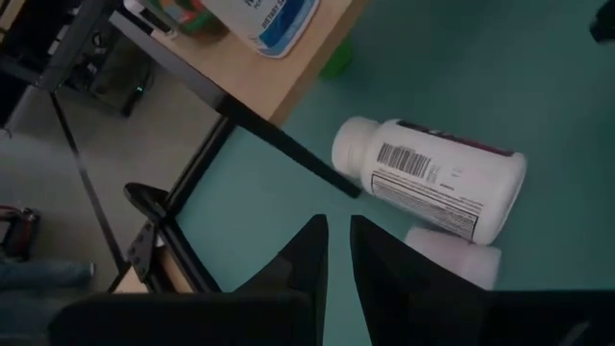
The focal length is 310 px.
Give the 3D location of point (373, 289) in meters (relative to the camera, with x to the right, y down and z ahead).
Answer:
(0.016, 0.029, 0.078)

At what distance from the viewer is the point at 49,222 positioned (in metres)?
2.64

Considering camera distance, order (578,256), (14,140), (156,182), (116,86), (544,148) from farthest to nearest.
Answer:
(14,140)
(116,86)
(156,182)
(544,148)
(578,256)

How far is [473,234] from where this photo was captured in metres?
0.20

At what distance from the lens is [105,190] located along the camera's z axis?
90.90 inches

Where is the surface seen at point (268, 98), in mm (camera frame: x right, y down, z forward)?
(-25, -46, 184)

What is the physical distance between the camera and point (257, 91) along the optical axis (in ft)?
0.62

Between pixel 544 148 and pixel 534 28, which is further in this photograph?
pixel 534 28

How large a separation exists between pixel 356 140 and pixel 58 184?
3.42m

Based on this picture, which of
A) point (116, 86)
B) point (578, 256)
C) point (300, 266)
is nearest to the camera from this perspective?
point (300, 266)

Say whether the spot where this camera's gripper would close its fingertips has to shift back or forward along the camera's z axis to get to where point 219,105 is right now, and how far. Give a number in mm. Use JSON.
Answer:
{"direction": "forward", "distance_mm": 40}

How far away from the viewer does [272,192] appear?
0.35 metres

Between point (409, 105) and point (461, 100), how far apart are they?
0.149ft

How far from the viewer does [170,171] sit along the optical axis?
1947 mm

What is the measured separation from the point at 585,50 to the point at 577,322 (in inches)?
11.52

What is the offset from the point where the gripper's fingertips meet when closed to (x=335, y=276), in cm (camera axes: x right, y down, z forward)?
(1.3, 7.3, 17.4)

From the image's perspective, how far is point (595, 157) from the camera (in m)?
0.21

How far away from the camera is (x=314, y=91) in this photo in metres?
0.36

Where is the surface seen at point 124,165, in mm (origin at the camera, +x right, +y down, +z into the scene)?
(-1361, -73, 2263)

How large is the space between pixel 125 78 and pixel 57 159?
1198mm

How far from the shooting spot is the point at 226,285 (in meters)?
0.34

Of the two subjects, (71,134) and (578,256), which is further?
(71,134)

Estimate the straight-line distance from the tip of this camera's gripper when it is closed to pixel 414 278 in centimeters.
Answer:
4.8

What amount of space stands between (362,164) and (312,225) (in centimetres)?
15.0

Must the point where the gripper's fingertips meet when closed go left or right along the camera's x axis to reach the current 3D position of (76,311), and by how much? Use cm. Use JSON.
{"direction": "left", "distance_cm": 3.7}

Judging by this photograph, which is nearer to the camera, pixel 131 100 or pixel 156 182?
pixel 156 182

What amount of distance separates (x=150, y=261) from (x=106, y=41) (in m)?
2.46
